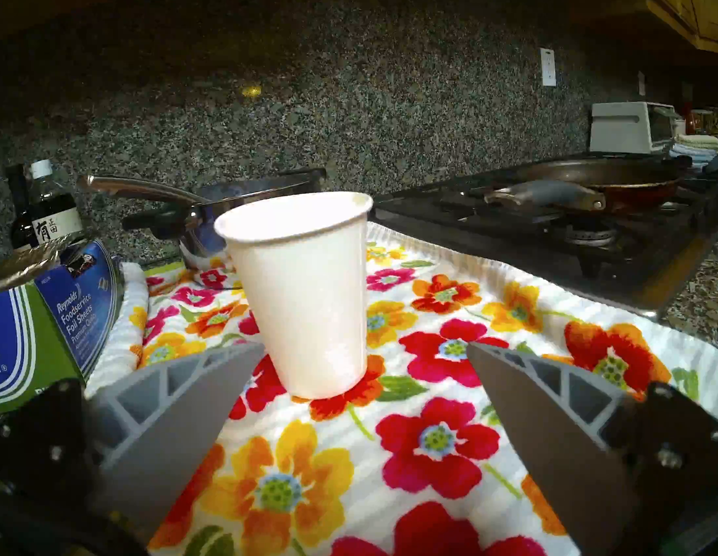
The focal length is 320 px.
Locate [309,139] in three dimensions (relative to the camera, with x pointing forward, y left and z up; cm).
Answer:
(59.7, 9.6, 26.9)

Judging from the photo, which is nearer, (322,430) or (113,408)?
(113,408)

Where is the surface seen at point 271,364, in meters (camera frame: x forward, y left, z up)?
(0.221, 0.061, -0.061)

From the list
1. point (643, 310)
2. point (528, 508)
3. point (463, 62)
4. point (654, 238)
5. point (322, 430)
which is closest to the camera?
point (528, 508)

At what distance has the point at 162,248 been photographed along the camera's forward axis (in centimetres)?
54.1

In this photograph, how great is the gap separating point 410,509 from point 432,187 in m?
0.621

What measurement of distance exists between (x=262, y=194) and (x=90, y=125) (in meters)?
0.379

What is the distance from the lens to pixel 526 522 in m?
0.105

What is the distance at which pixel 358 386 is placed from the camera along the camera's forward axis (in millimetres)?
194

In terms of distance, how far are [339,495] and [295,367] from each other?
2.68 inches

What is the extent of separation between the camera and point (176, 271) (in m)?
0.461

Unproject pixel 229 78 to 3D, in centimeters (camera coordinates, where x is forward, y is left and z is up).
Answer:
(50.2, 22.5, 34.5)

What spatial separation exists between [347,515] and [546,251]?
0.284 metres

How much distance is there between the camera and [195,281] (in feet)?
1.241

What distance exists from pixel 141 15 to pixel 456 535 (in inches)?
28.27

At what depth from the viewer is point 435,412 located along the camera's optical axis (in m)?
0.166

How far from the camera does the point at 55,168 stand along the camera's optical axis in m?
0.421

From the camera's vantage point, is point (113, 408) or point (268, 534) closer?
point (113, 408)

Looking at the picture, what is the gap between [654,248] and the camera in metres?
0.244

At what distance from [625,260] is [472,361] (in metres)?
0.217

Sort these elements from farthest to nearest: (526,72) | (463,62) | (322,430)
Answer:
1. (526,72)
2. (463,62)
3. (322,430)

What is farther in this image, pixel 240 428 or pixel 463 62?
pixel 463 62

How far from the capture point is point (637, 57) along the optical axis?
3.479ft
